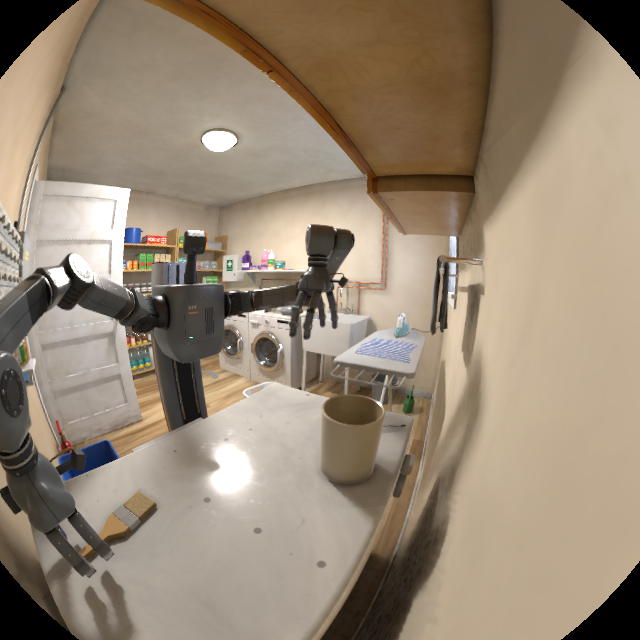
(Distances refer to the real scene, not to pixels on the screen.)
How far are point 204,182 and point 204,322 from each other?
258.5cm

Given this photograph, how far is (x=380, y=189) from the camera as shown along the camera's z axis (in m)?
0.62

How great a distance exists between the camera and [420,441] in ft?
5.55

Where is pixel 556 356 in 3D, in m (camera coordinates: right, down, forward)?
(0.183, 0.028, 0.121)

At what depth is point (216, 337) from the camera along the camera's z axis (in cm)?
95.0

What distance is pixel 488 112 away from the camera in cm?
22.3

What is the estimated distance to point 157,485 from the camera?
1.035ft

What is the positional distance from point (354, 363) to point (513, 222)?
879 millimetres

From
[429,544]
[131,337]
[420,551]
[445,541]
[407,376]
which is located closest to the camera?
[445,541]

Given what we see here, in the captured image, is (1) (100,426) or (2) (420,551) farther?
(1) (100,426)

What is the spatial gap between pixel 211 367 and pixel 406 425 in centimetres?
312.9

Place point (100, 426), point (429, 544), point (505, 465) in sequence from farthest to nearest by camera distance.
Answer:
point (100, 426) > point (429, 544) > point (505, 465)

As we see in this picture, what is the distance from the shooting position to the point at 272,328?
254.6cm

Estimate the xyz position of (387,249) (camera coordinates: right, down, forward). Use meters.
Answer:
(0.718, -0.750, 2.426)

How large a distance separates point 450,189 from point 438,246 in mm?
1927

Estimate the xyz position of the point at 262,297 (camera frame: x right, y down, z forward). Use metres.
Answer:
(-0.258, -0.101, 1.058)

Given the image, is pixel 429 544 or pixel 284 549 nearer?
pixel 284 549

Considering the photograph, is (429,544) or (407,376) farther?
(407,376)

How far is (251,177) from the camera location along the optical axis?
8.196 ft

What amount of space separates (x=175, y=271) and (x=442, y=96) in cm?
109.4

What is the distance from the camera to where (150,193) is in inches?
96.55

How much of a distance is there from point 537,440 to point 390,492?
0.35 meters

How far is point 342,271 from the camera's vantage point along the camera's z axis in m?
2.75
